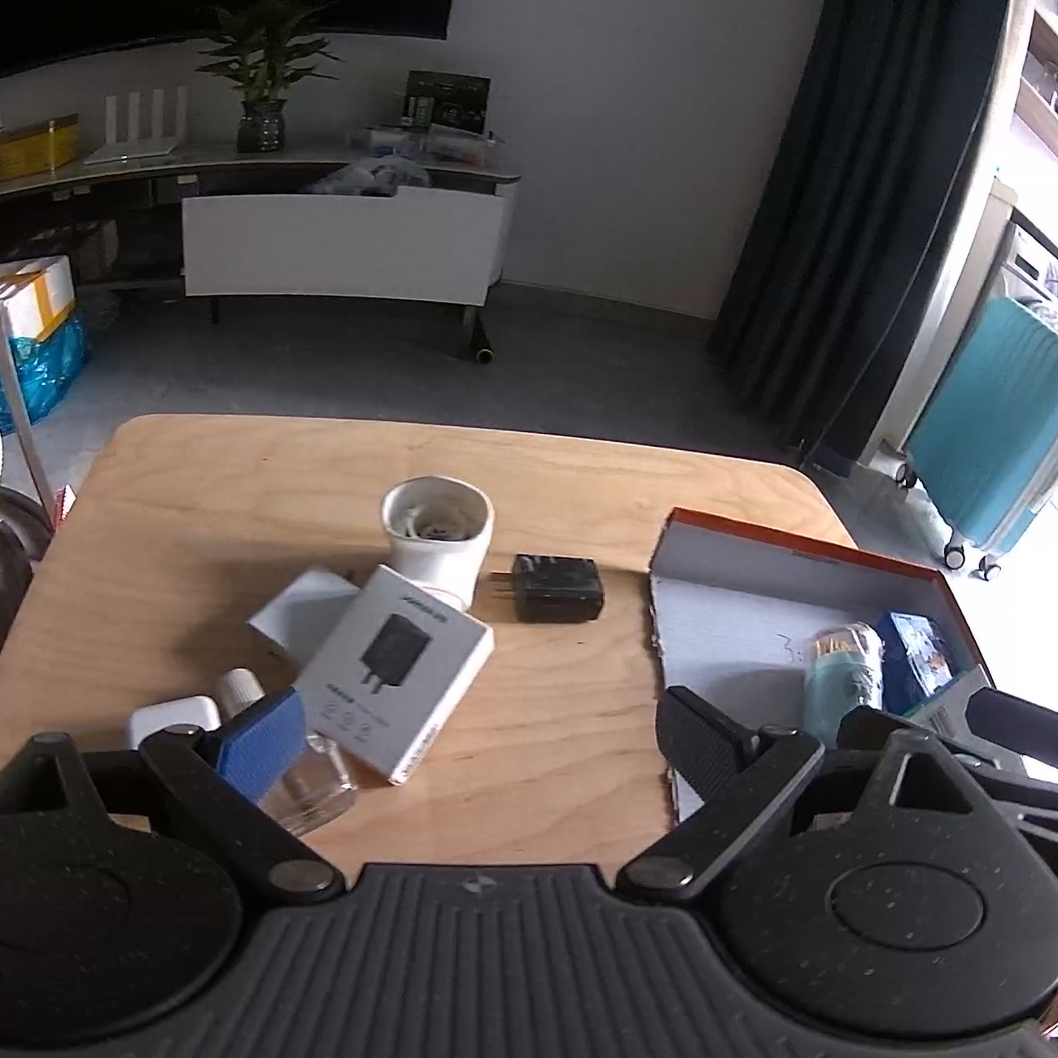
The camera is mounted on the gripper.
### camera to the orange-rimmed box near (796, 561) distance pls
Answer in inches. Roughly is fine. Just the number.
14

### Is a teal bottle visible? (yes/no)
yes

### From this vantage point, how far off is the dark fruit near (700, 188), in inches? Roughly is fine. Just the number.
not in view

